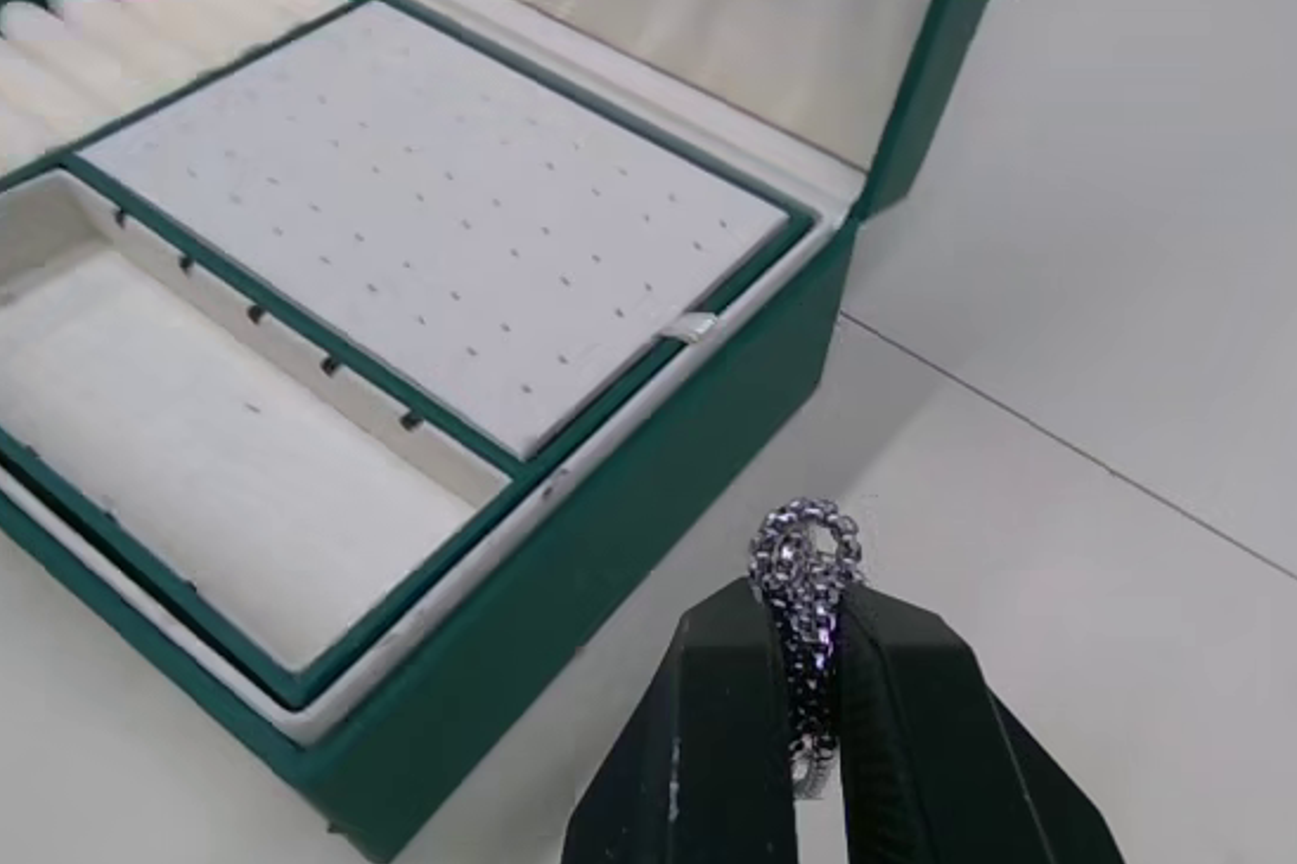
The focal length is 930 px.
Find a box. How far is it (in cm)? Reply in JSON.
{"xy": [382, 332], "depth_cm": 17.8}
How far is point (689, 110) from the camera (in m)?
0.232
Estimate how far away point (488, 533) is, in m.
0.163
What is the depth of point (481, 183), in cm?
20.2
